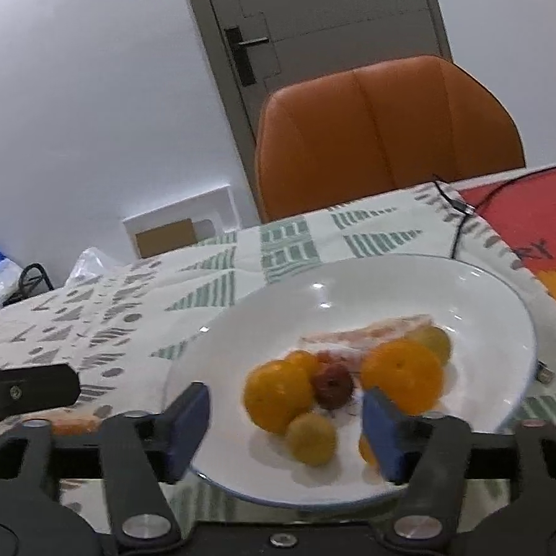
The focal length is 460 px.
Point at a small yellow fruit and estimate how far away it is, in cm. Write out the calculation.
Pixel: (310, 437)
Edges: (285, 431), (337, 446)
Span in the image = √((337 - 285)² + (446 - 431)²) = 54 px
Physical span ≈ 2.7 cm
Depth = focal length · physical span / span in the image = 460 · 2.7 / 54 = 23.0 cm
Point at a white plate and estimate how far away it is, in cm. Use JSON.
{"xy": [486, 307], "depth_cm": 24.9}
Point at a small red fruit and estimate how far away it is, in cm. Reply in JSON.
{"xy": [333, 382], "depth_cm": 24.2}
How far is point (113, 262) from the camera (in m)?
1.778
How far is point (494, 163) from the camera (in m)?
0.731
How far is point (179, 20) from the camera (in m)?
1.482
